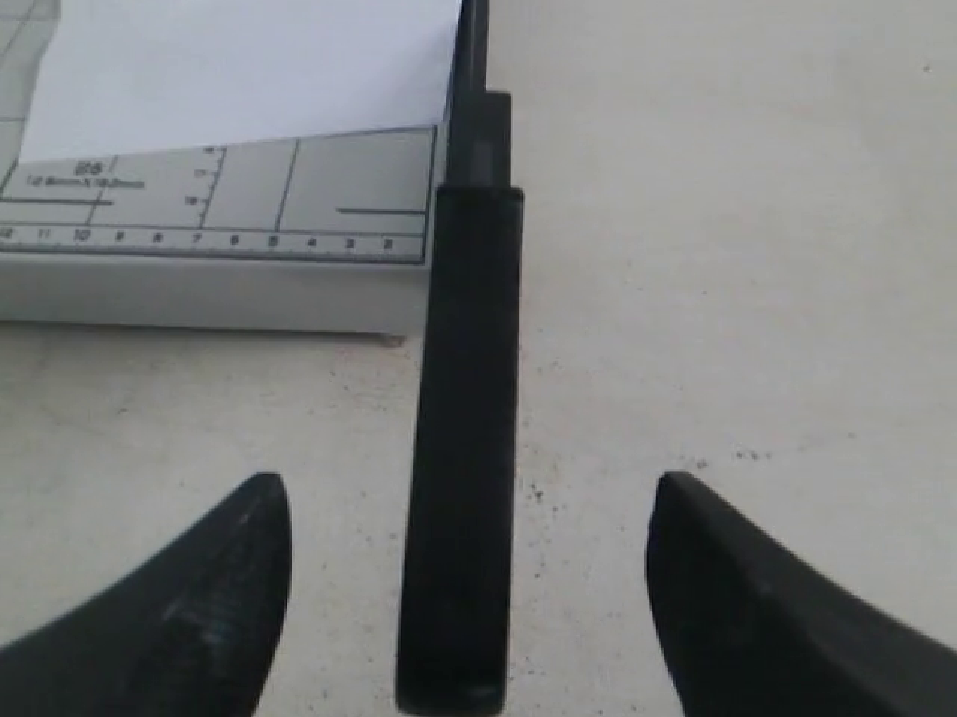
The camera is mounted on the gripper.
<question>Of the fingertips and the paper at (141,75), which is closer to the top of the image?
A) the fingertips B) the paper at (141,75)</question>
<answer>B</answer>
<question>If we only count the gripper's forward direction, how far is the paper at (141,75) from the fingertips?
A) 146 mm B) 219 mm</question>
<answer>A</answer>
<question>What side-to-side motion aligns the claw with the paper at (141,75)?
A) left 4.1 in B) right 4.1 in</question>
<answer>A</answer>
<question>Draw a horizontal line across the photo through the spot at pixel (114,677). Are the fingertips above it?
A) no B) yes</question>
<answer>B</answer>
